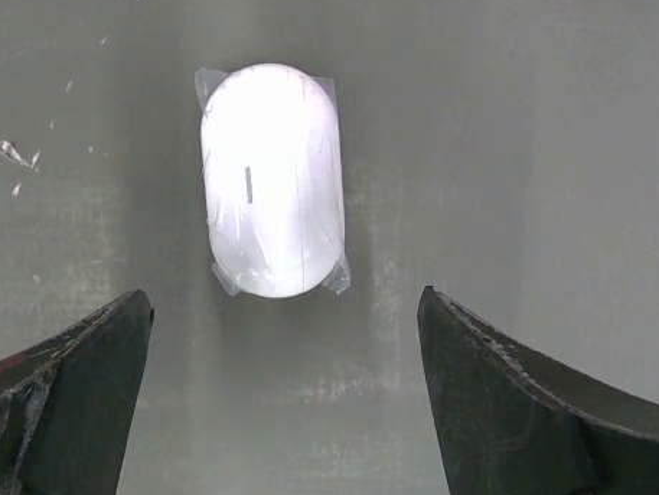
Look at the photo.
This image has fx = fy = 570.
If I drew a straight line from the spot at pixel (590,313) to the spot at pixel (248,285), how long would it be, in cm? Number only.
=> 12.4
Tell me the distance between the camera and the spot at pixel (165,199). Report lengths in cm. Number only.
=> 17.3
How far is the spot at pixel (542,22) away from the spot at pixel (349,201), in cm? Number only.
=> 8.8
